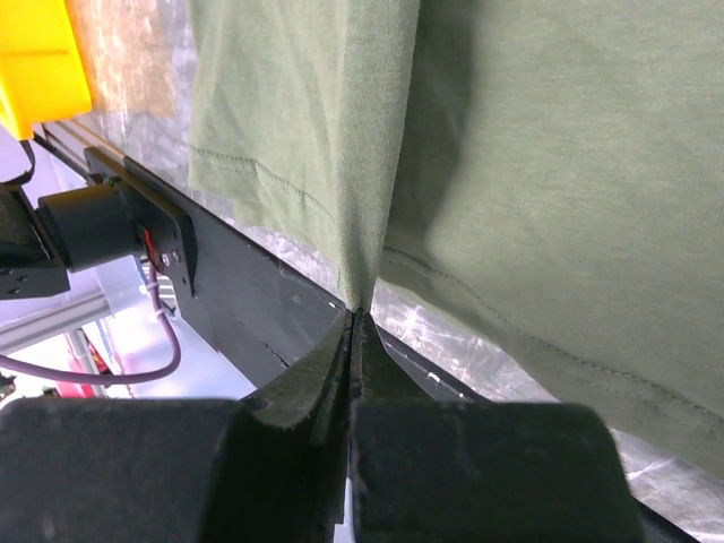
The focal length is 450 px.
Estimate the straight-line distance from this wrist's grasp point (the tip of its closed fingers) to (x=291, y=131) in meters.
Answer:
0.093

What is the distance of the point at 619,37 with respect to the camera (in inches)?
3.80

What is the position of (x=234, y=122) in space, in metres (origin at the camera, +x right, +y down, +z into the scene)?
(-0.066, -0.071, 0.215)

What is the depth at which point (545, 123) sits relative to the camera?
11.5 centimetres

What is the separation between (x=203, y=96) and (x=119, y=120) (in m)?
0.177

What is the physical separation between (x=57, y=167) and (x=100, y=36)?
0.326 meters

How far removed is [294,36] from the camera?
16.9cm

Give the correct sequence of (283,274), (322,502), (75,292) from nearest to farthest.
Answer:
(322,502) → (283,274) → (75,292)

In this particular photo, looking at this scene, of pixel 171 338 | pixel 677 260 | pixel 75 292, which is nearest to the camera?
pixel 677 260

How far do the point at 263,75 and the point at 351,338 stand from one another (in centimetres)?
13.3

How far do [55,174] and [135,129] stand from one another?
0.343 metres

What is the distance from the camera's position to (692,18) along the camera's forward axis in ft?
0.285

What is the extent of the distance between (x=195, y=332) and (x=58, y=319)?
395 mm

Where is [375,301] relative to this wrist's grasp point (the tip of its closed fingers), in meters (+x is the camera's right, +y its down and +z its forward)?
(0.007, -0.004, 0.046)

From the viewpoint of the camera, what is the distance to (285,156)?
20.0cm

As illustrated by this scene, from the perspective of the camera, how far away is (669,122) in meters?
0.096

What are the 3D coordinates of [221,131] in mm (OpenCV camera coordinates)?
(-75, -69, 222)

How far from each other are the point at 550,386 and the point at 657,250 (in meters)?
0.058

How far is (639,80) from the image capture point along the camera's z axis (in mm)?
97

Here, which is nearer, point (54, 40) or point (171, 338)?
point (54, 40)

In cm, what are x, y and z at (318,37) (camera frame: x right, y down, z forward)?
(-1.9, -8.3, 15.8)

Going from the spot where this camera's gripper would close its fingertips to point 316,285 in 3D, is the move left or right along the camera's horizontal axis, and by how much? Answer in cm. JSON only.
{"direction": "left", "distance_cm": 2.3}

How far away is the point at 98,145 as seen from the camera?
41.0 cm

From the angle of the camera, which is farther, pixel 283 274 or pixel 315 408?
pixel 283 274

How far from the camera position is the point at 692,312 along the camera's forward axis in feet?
0.347

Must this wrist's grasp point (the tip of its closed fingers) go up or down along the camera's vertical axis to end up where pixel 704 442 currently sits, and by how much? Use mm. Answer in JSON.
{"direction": "down", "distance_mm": 27}

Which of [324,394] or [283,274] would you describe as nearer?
[324,394]
